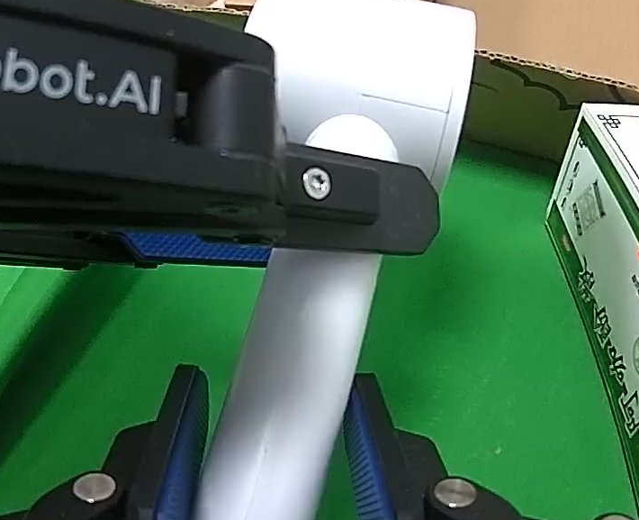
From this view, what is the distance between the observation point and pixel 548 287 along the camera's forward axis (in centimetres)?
20.0

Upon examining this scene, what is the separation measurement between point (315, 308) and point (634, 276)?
10.3 cm

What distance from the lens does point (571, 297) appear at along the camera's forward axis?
19.7 centimetres

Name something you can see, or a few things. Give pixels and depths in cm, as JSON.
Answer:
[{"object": "handle", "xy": [278, 426], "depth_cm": 9.9}]

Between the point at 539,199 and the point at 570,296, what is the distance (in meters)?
0.048

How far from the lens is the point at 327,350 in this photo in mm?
103

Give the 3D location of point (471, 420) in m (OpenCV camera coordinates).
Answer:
(0.050, 0.053, 0.172)

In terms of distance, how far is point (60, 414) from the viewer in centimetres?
18.1

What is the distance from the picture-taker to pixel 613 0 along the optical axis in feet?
0.875

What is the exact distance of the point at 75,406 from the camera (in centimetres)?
18.3

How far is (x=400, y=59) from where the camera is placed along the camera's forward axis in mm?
111

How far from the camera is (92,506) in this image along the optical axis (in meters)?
0.072

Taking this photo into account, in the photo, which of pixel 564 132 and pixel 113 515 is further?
pixel 564 132

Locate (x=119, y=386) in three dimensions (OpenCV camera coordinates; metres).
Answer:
(-0.072, 0.046, 0.188)

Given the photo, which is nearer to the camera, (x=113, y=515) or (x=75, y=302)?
(x=113, y=515)

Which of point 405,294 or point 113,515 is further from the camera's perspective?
point 405,294

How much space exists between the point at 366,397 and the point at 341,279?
25 mm

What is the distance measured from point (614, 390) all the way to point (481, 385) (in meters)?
0.046
